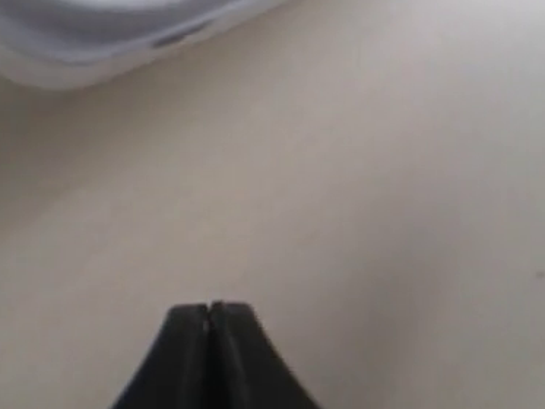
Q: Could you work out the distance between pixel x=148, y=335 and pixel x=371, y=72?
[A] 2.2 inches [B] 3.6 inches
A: B
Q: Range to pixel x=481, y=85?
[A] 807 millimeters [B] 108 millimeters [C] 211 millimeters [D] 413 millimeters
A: C
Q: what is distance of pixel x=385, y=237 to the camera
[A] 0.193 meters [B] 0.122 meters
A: A
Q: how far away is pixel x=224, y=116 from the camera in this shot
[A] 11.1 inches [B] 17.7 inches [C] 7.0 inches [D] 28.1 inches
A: C
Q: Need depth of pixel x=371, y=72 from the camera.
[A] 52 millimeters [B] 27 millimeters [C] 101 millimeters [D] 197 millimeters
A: D
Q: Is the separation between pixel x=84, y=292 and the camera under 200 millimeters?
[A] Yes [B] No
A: A
